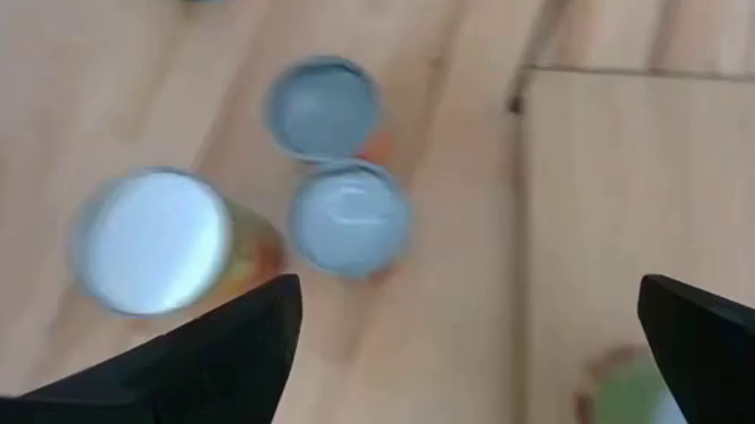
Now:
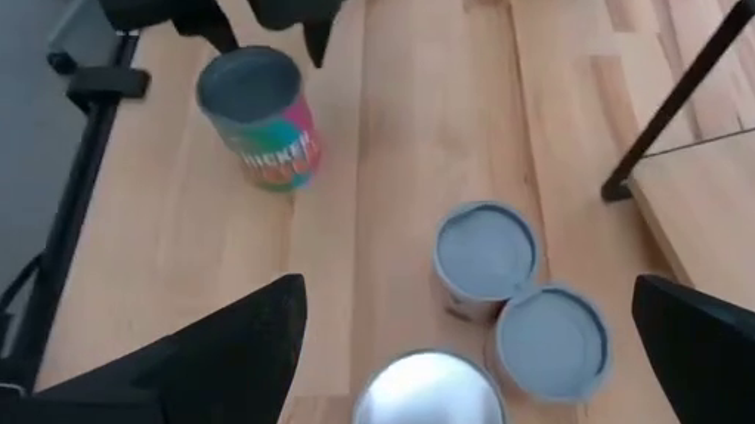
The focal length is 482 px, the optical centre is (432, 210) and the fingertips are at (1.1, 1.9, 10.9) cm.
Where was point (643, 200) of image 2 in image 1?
[528, 121]
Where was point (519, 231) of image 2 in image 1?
[367, 100]
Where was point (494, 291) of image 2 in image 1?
[315, 150]
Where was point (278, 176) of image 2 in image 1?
out of view
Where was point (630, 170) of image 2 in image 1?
[528, 82]
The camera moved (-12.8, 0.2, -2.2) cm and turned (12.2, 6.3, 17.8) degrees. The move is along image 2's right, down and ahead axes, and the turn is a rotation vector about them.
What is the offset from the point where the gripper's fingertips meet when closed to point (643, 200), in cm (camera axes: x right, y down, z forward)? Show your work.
In image 1: (528, 121)
Lens distortion: small
With the camera's turn undone = (528, 121) rotated by (-12.2, -6.3, -17.8) degrees = (458, 208)
Disparity in x = 458 - 643 = -185 px
Pixels from centre = 458 - 432 = 26 px
Depth = (focal length * move right - pixels from centre * move ahead) / disparity = (482 * (-12.8) - 26 * (-2.2)) / (-185) = (-6169.6 - (-57.2)) / (-185) = -6112.4 / (-185) = 33.0 cm
Right of the camera ~ 14.6 cm
Down from the camera ~ -0.7 cm
From the fingertips = (right, down, depth) - fingertips = (14.6, -0.7, 33.0) - (1.1, 1.9, 10.9) = (13.5, -2.6, 22.1) cm
Would closing now pinch that exact spot? no
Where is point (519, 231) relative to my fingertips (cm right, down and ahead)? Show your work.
In image 1: (367, 100)
Lens distortion: small
With the camera's turn undone = (367, 100) rotated by (-12.2, -6.3, -17.8) degrees = (300, 235)
Disparity in x = 300 - 519 = -219 px
Pixels from centre = 300 - 432 = -132 px
Depth = (focal length * move right - pixels from centre * move ahead) / disparity = (482 * (-12.8) - (-132) * (-2.2)) / (-219) = (-6169.6 - 290.4) / (-219) = -6460 / (-219) = 29.5 cm
Right of the camera = (x - centre x) * depth / focal length = (519 - 432) * 29.5 / 482 = 5.3 cm
Down from the camera = (y - centre y) * depth / focal length = (231 - 210) * 29.5 / 482 = 1.3 cm
From the fingertips = (right, down, depth) - fingertips = (5.3, 1.3, 29.5) - (1.1, 1.9, 10.9) = (4.2, -0.6, 18.6) cm
Would closing now pinch that exact spot? no
